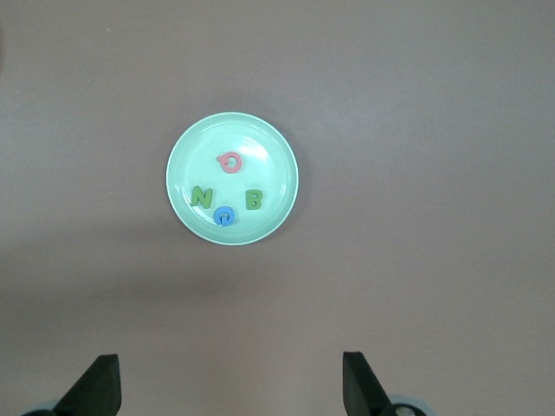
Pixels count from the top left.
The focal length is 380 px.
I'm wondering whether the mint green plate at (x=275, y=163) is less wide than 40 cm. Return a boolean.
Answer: True
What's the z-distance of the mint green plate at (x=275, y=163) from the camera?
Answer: 57.9 cm
